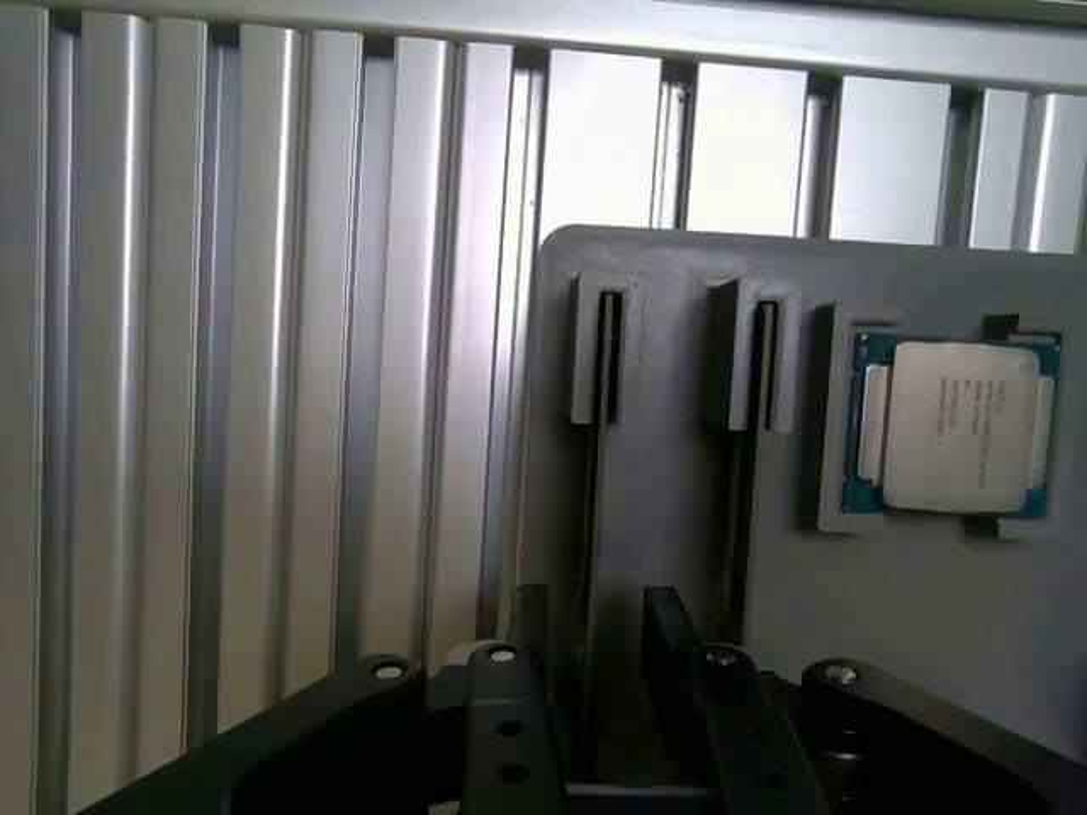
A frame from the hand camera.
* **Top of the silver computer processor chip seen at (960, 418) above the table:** 2.2cm.
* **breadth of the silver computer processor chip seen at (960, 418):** 3.8cm.
